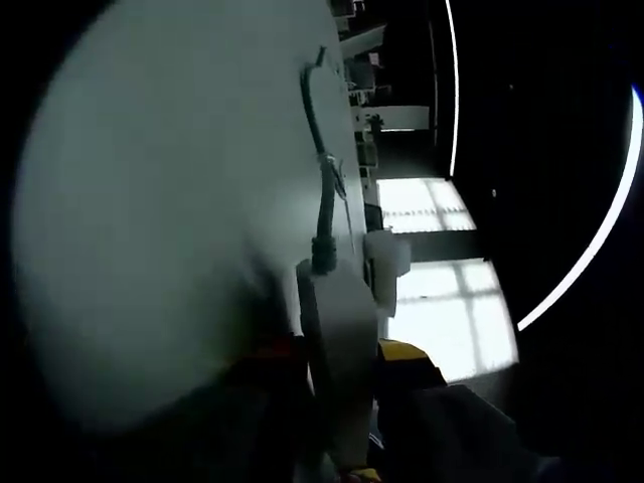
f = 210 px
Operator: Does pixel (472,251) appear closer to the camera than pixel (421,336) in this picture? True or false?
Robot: false
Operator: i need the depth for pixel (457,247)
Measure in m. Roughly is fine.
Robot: ~3.0 m
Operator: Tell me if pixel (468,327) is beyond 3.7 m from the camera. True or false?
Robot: false
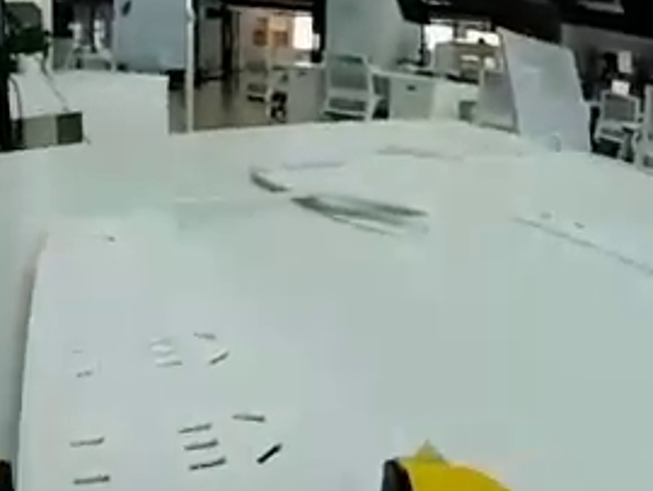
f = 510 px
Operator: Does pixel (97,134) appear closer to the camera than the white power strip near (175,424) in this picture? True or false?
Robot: false
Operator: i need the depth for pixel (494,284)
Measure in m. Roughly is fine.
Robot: ~0.3 m
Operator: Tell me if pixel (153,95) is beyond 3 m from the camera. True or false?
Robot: false
